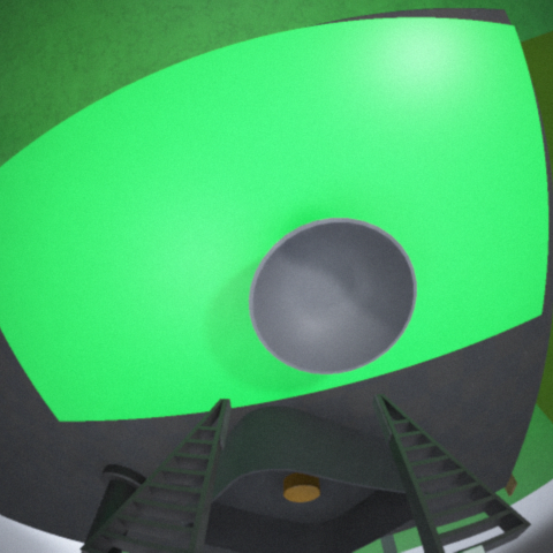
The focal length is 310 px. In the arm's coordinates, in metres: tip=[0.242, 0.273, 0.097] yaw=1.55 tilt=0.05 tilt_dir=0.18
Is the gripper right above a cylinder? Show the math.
Cylinder: at (301, 487)
Spot straight below the gripper: (290, 288)
Offset right in the image ≈ 0.016 m
Offset up in the image ≈ -0.286 m
Image right, in the arm's axes = (cos(yaw), sin(yaw)) = (cos(1.55), sin(1.55)) = (0.021, 1.000)
Image up, in the arm's axes = (-sin(yaw), cos(yaw)) = (-1.000, 0.021)
Move = offset right * image right + offset up * image up = 0.016 * (0.021, 1.000) + (-0.286) * (-1.000, 0.021) = (0.286, 0.010) m
New position = tip + move = (0.242, 0.273) + (0.286, 0.010) = (0.528, 0.283) m
Length of the move = sqrt(0.286^2 + 0.010^2) = 0.286 m
Lined up (within 0.02 m)? 0.286 >= 0.02, so no
